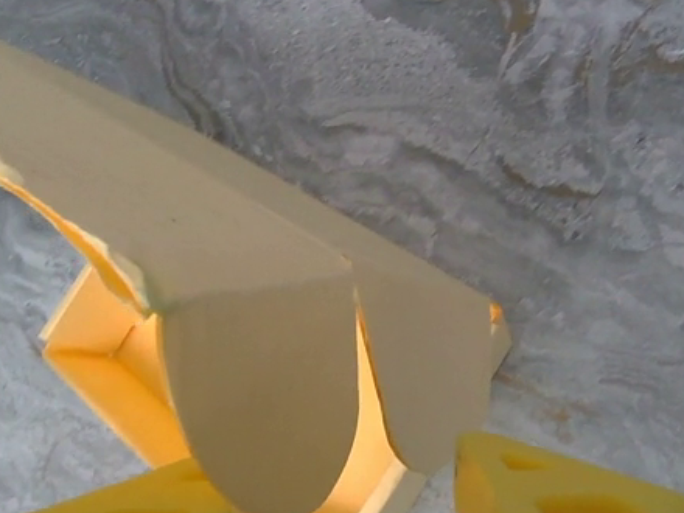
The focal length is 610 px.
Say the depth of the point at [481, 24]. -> 10.1 inches.
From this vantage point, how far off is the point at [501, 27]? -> 9.9 inches.
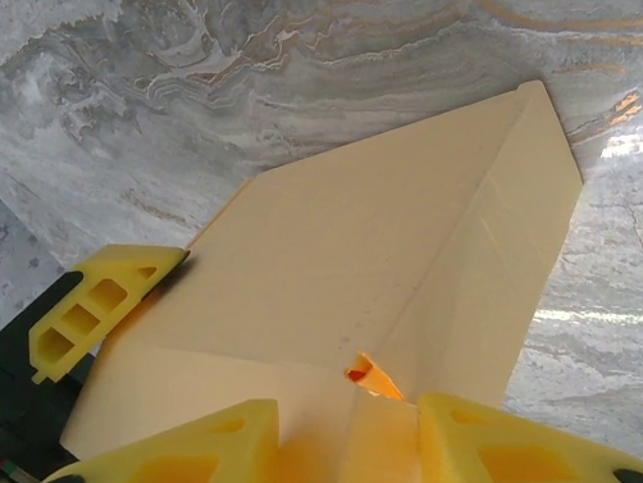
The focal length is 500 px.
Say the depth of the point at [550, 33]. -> 5.2 inches.
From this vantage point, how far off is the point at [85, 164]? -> 15.0 inches.
